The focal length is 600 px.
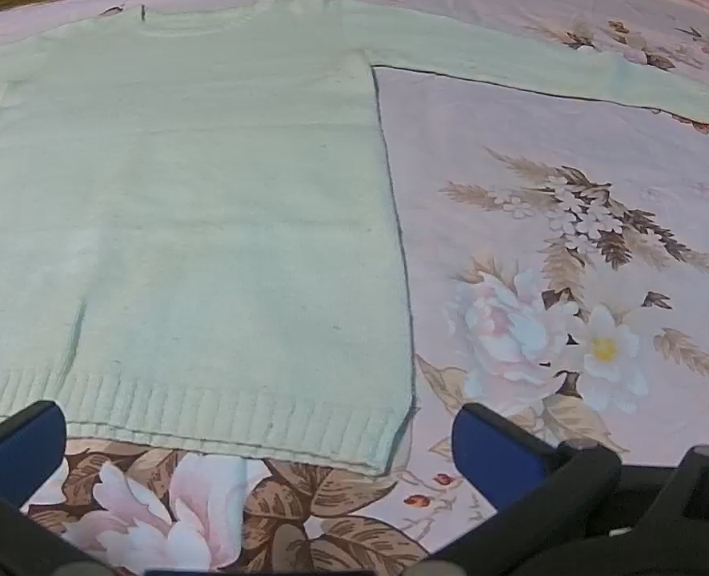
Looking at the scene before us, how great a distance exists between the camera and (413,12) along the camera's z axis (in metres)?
0.621

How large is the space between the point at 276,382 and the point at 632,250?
241 millimetres

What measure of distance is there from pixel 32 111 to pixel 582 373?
49.9 cm

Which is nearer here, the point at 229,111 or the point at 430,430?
the point at 430,430

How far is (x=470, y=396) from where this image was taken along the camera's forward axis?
28.9cm

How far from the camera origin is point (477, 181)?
408mm

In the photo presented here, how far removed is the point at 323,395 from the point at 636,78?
1.512 ft

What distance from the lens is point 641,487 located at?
88mm

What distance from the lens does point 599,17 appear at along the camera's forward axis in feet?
2.104

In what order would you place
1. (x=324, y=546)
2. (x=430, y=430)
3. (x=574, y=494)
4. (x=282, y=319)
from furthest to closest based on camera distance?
(x=282, y=319)
(x=430, y=430)
(x=324, y=546)
(x=574, y=494)

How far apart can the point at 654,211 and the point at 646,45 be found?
1.054 feet

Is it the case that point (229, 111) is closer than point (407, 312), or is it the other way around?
point (407, 312)

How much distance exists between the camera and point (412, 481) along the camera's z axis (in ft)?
0.847

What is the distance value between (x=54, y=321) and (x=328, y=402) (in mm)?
167

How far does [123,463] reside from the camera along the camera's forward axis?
10.17 inches

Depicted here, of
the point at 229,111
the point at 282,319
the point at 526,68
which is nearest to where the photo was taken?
the point at 282,319

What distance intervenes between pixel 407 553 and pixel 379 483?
0.035 metres

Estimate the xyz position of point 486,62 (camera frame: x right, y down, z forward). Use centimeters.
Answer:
(13.0, -21.3, 53.8)

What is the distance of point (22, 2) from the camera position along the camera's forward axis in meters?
0.991

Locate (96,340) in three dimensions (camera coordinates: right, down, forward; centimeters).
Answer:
(-14.0, 2.9, 30.6)

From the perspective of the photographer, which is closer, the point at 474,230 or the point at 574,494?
the point at 574,494

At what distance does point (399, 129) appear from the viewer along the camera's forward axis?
451 mm

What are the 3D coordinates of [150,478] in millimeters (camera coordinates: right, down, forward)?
(-92, 88, 254)
